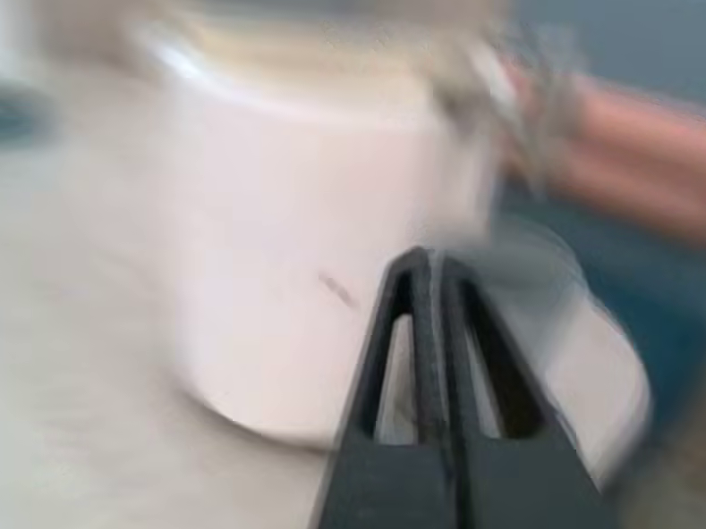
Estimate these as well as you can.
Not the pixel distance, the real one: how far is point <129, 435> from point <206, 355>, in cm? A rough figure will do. about 9 cm
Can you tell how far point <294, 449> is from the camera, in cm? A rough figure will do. about 38 cm
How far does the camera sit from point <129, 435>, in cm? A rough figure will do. about 39 cm
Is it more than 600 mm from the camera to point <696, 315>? yes
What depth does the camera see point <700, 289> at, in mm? about 1188 mm
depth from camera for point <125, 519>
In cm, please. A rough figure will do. about 33 cm
